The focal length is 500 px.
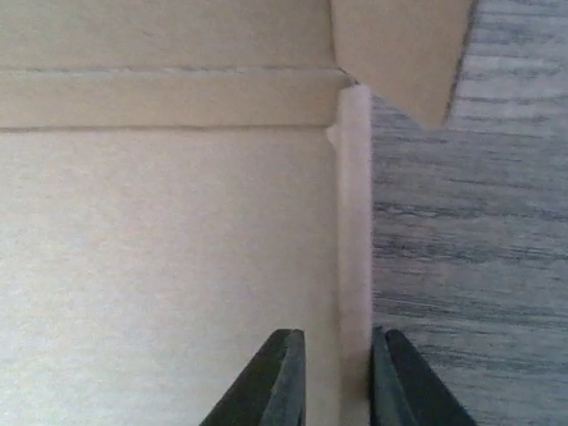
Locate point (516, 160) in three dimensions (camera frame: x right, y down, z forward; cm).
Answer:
(5.4, -1.2, 11.2)

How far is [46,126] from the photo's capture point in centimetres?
11.8

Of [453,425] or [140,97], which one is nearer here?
[453,425]

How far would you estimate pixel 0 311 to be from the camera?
0.12m

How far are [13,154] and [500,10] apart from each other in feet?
0.40

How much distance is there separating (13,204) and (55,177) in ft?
0.04

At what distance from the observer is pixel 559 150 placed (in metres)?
0.11

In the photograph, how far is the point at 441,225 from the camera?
11.4cm

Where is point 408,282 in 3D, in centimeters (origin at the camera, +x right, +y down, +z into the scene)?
(2.9, 1.6, 11.4)

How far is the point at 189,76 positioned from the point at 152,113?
0.01 metres

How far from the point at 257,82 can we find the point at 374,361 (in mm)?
61

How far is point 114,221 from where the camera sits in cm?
11.6

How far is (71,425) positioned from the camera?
0.11 metres

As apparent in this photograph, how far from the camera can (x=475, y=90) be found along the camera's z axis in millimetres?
114

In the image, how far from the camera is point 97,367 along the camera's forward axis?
0.369 ft

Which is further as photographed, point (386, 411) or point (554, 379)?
point (554, 379)

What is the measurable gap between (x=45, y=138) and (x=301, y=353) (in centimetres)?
7.8

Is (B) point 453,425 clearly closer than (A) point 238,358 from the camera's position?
Yes

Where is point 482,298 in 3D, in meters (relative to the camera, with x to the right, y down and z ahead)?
(0.045, 0.020, 0.112)

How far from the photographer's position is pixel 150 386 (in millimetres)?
112

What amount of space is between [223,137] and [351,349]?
0.06m
